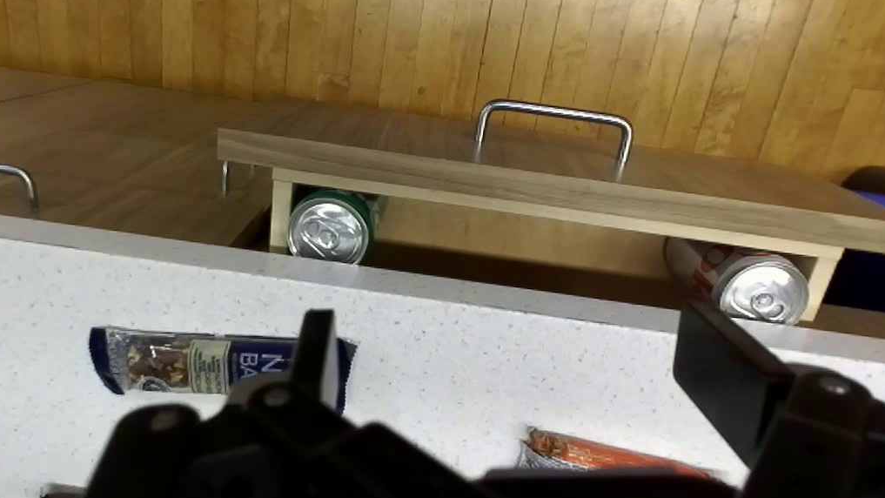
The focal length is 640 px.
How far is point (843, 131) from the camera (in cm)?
112.5
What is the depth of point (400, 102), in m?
1.164
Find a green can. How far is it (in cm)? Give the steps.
Position in the image: (329, 232)
Edge pixels: (289, 219), (374, 231)
Size in pixels = √((374 - 289)² + (231 - 219)²) = 86 px
Actual size ≈ 5.6 cm
Depth = focal length × actual size / size in pixels = 640 × 5.6 / 86 = 41.7 cm
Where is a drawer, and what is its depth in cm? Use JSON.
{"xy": [520, 185], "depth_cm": 38.9}
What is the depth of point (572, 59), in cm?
111.7
